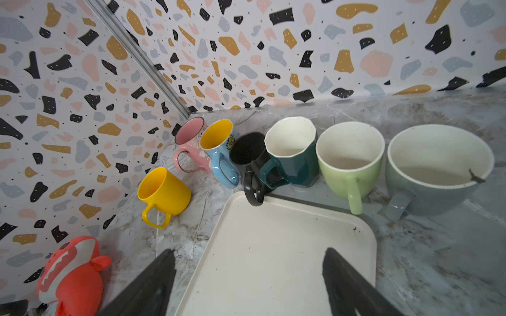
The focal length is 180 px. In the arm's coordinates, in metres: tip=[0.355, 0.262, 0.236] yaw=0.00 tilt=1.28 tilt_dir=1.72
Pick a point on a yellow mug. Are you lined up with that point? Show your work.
Yellow mug: pixel (166, 194)
Spot straight below the gripper: (317, 308)
Offset right in the picture: about -0.266 m
Offset up in the picture: about 0.194 m
Picture right, in the arm's axes = (cos(yaw), sin(yaw)) = (cos(0.00), sin(0.00)) = (1.000, 0.000)
Picture up, in the arm's axes = (-sin(yaw), cos(yaw)) = (0.000, 1.000)
Move = offset right * picture right + offset up * picture up = -0.266 * (1.000, 0.000) + 0.194 * (0.000, 1.000) = (-0.266, 0.194) m
Goal = tip + move = (0.355, 0.262) + (-0.266, 0.194) = (0.089, 0.456) m
Distance to move = sqrt((-0.266)^2 + 0.194^2) = 0.329 m
Lined up (within 0.02 m)? 0.329 >= 0.02, so no
